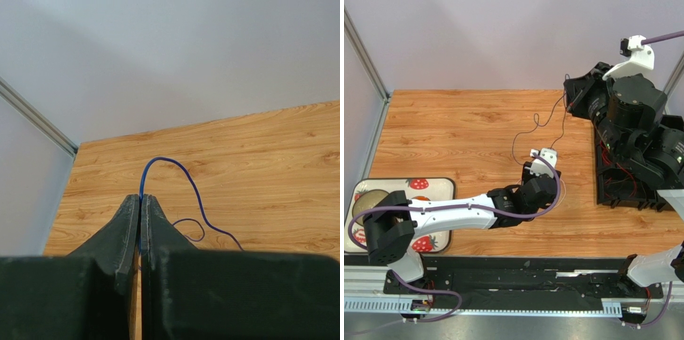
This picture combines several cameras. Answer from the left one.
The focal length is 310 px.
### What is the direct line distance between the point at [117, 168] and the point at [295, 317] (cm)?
The segment joining the point at [117, 168] and the point at [295, 317] has a length of 88.8 centimeters.

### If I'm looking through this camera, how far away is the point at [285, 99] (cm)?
In this image, the depth of the point at [285, 99] is roughly 74.6 centimeters.

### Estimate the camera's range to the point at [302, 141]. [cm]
The distance from the camera to the point at [302, 141] is 70.4 centimeters.

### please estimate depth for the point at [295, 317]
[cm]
The z-distance from the camera to the point at [295, 317] is 3.1 centimeters.

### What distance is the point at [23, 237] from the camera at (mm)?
Relative to the camera, the point at [23, 237] sits at a depth of 851 millimeters.

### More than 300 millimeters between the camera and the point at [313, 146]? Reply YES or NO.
YES.

